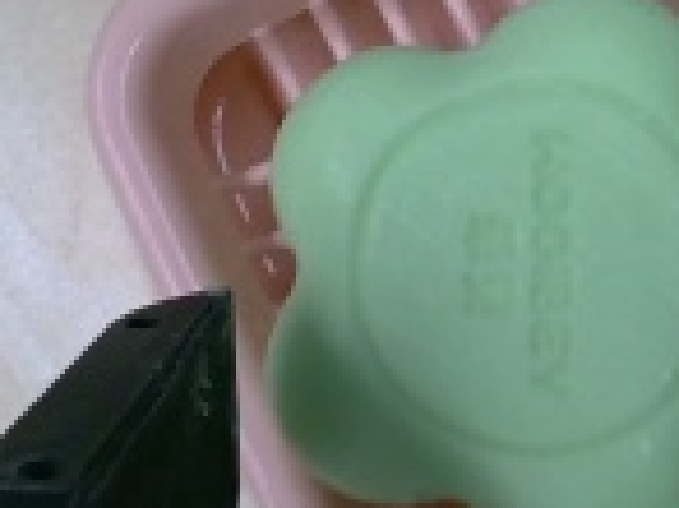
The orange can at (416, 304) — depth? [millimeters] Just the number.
No orange can in view
Do you see a pink dish anywhere? (Y/N)
Y
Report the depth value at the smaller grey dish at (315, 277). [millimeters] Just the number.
Not visible
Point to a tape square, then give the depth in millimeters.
Not found
